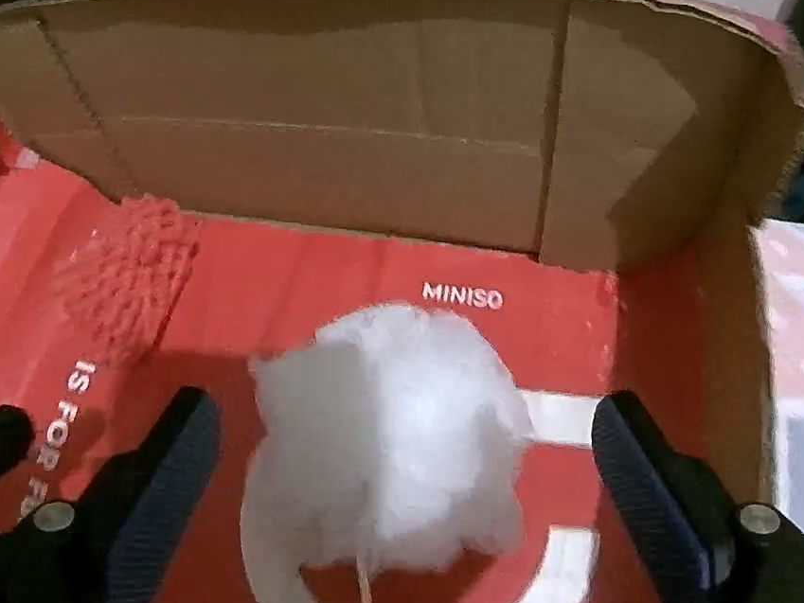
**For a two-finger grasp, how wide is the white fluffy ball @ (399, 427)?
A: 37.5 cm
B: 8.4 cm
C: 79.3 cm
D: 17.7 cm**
B: 8.4 cm

